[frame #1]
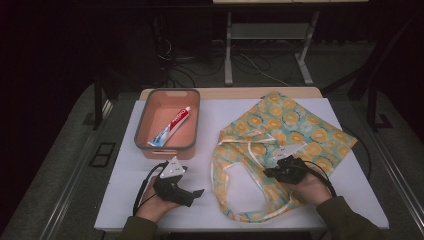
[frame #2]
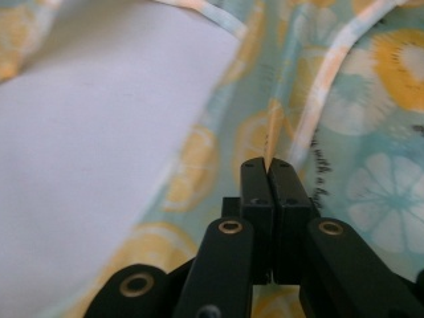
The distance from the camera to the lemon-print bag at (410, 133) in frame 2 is 94 mm.
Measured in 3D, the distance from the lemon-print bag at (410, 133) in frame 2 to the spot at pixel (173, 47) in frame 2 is 118 mm.
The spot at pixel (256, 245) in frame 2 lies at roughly 75 mm from the camera.
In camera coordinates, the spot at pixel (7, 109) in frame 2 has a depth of 152 mm.
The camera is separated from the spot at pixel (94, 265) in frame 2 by 116 mm.
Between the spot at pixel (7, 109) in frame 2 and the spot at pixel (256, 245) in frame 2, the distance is 146 mm.
